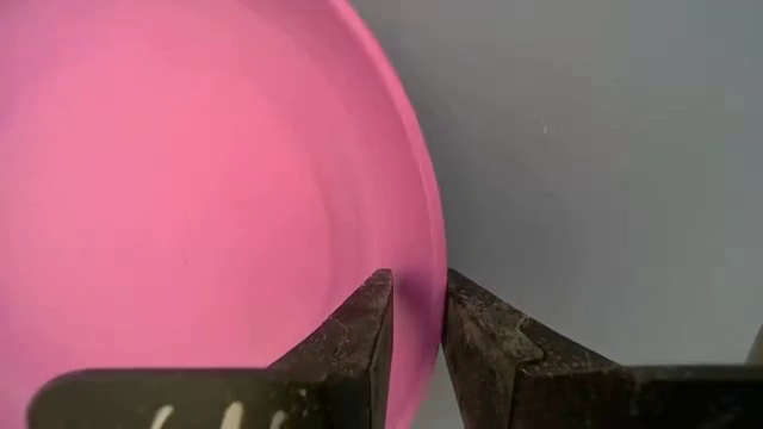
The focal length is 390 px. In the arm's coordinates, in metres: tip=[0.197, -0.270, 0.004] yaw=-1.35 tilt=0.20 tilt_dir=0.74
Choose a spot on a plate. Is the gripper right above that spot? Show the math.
Plate: at (218, 186)
Going straight down, the gripper lands at: (420, 285)
Offset right in the picture: about -0.063 m
Offset up in the picture: about 0.026 m
Picture right, in the arm's axes = (cos(yaw), sin(yaw)) = (cos(-1.35), sin(-1.35)) = (0.219, -0.976)
Picture up, in the arm's axes = (-sin(yaw), cos(yaw)) = (0.976, 0.219)
Move = offset right * picture right + offset up * picture up = -0.063 * (0.219, -0.976) + 0.026 * (0.976, 0.219) = (0.012, 0.067) m
New position = tip + move = (0.197, -0.270) + (0.012, 0.067) = (0.209, -0.203) m
Distance to move = sqrt(0.012^2 + 0.067^2) = 0.068 m
Lined up (within 0.02 m)? 0.068 >= 0.02, so no
